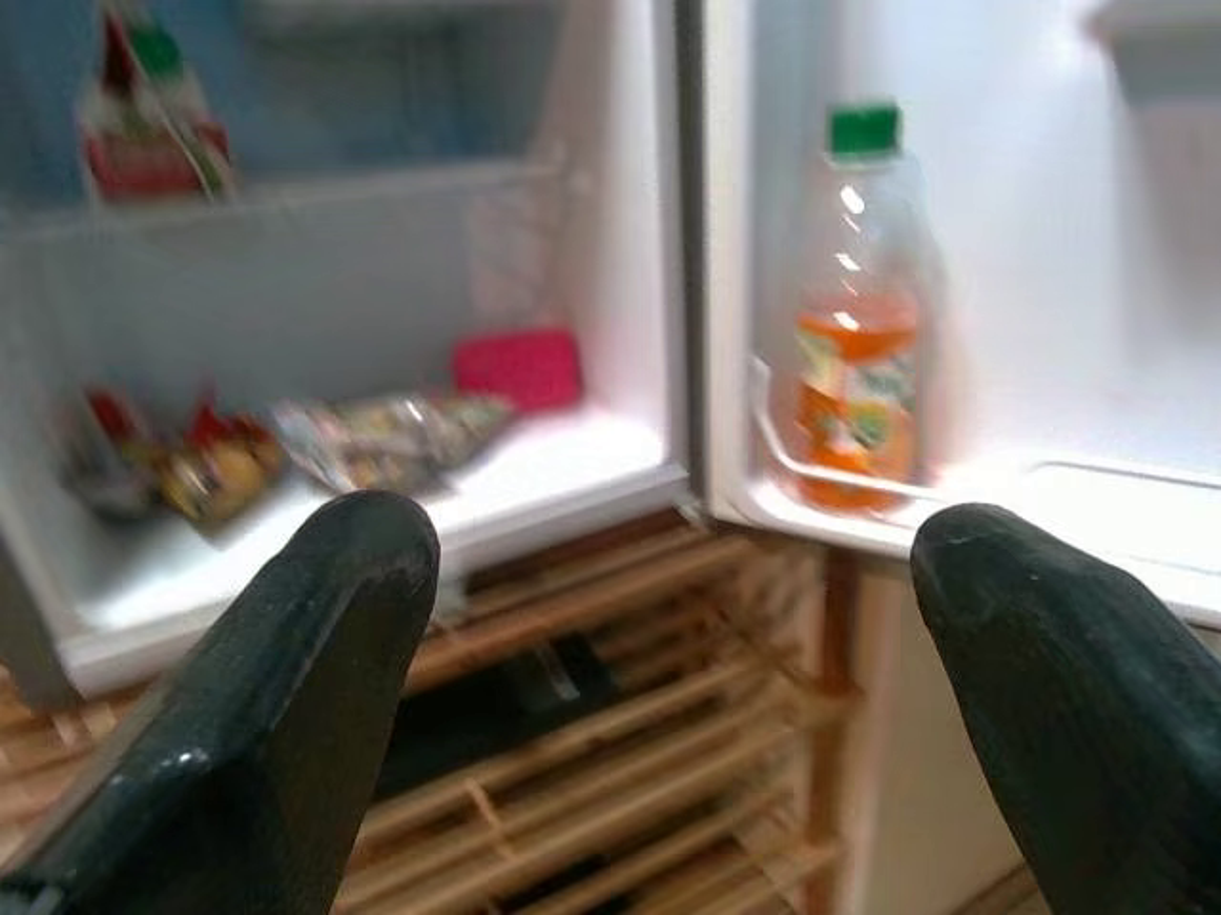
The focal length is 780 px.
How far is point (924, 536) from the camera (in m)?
0.101
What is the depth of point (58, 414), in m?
0.436
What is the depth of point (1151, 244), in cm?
32.4
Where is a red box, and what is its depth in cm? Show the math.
Position in the image: (519, 365)
Endpoints: (453, 378), (581, 367)
Apparent size = sqrt((581 - 453)^2 + (378 - 367)^2) = 128 px
Actual size: about 9.8 cm
Depth = focal length * actual size / apparent size = 780 * 9.8 / 128 = 59.7 cm
